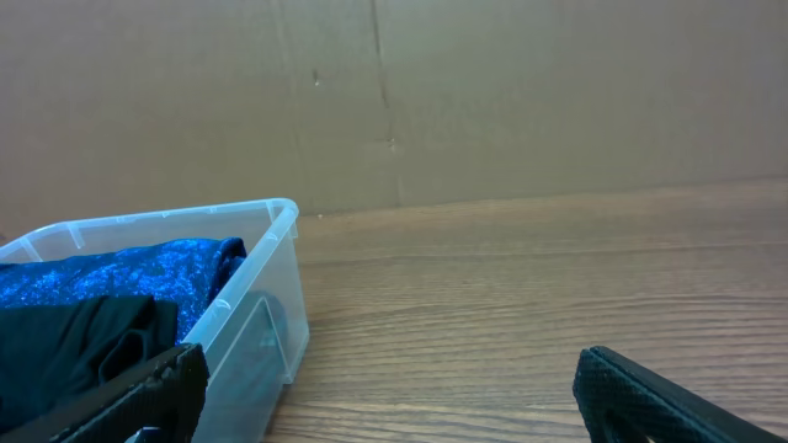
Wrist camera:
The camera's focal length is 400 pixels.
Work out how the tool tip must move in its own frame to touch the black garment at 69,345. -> It's 0.18 m to the left, 0.09 m down and 0.10 m forward.
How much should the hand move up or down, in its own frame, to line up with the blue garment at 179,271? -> The up/down move of the end effector in its own frame that lines it up with the blue garment at 179,271 is 0.09 m down.
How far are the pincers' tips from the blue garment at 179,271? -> Distance is 0.25 m.
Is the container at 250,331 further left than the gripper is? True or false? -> True.
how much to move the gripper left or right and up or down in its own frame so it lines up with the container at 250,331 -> To line the gripper up with the container at 250,331 in its own frame, it should move 0.10 m to the left and 0.11 m down.
